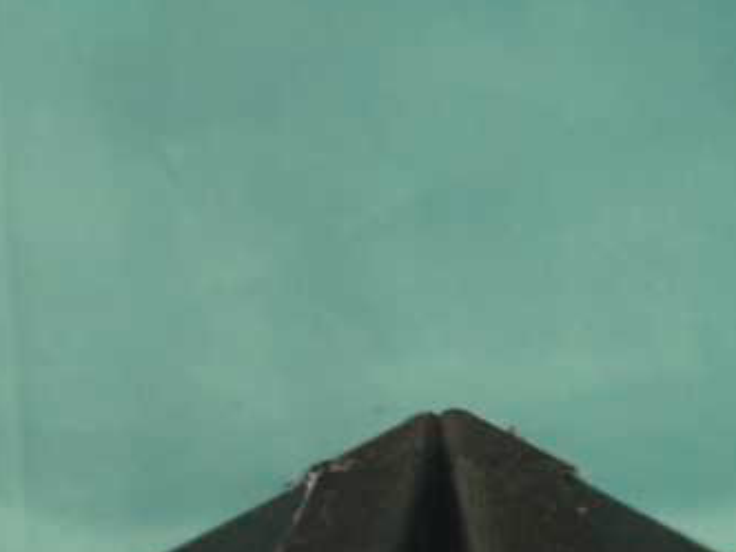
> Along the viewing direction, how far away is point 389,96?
34.8 centimeters or so.
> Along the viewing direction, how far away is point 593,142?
35.0 centimeters or so.
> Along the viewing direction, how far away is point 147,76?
34.8 centimeters or so.
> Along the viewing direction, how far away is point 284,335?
35.7 centimeters or so.
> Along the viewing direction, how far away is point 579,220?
35.3 centimeters or so.
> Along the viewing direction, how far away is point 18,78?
34.8 centimeters or so.
